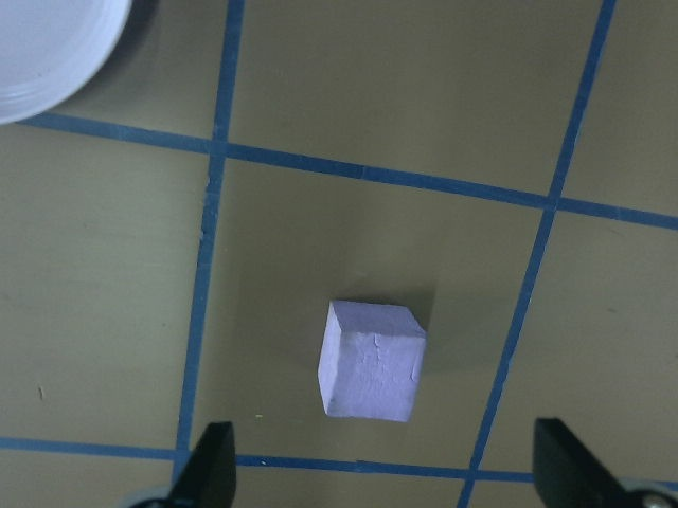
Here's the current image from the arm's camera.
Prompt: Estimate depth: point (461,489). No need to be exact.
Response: 17 inches

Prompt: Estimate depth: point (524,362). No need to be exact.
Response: 16 inches

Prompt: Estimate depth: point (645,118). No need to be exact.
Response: 14 inches

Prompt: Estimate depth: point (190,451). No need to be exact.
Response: 15 inches

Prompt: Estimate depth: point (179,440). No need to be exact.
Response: 15 inches

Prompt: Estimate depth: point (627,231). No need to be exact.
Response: 15 inches

